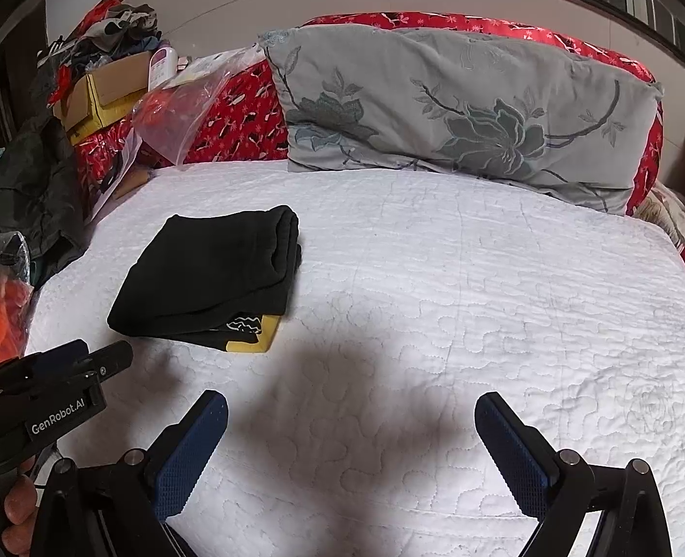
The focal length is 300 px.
Q1. From the camera, how far is the white quilted bed at (x=488, y=288)? In cm, please.
A1. 25.3

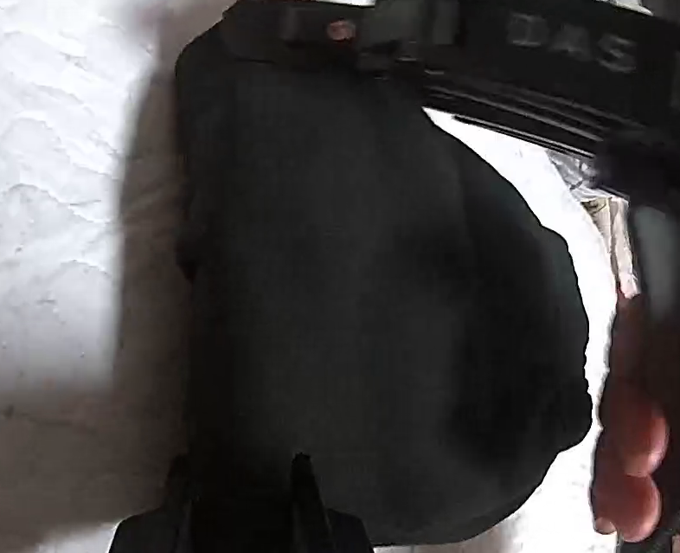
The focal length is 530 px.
Q2. From the camera, how far is point (x=287, y=170)? In cm, please.
A2. 14.6

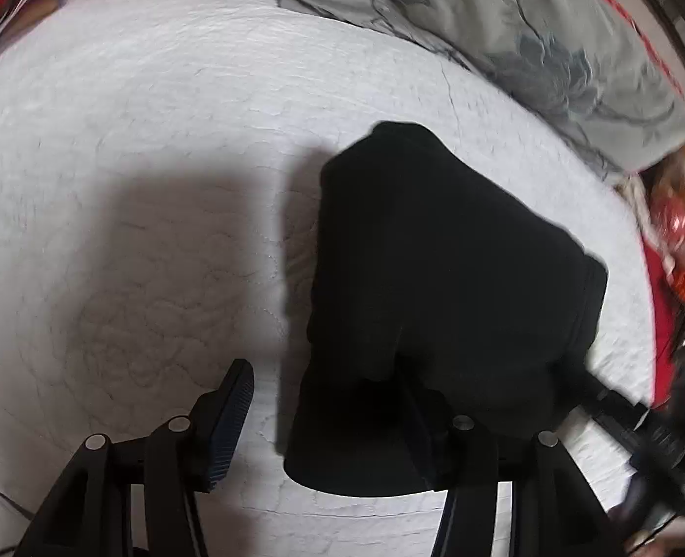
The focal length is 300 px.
Q3. From the camera, how far is the white quilted bed at (x=137, y=186)? In cm, please.
A3. 12.2

